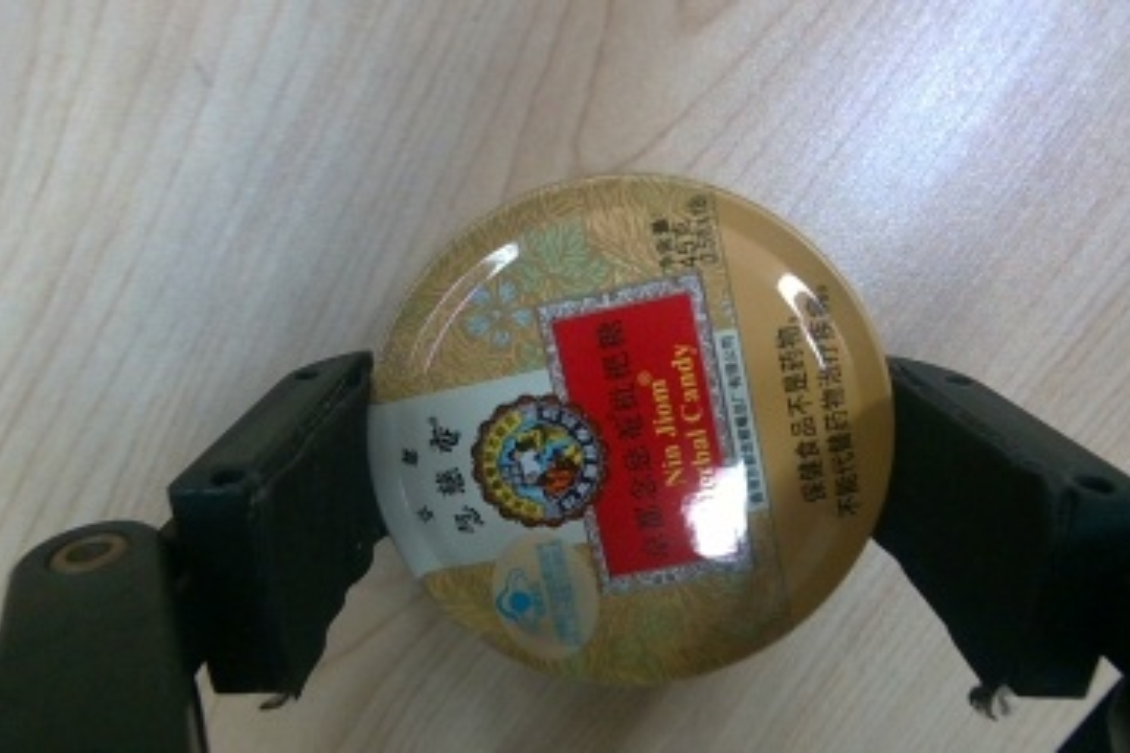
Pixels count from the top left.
[request] Does the round tin have a width larger than 4 centimetres? Return a boolean.
[reply] True
[request] What's the z-distance of the round tin from the camera? Round it. Don't use digits.
[reply] Eight centimetres.
[request] How far away from the viewer does the red label sit? Round it. Don't use digits.
[reply] Eight centimetres.
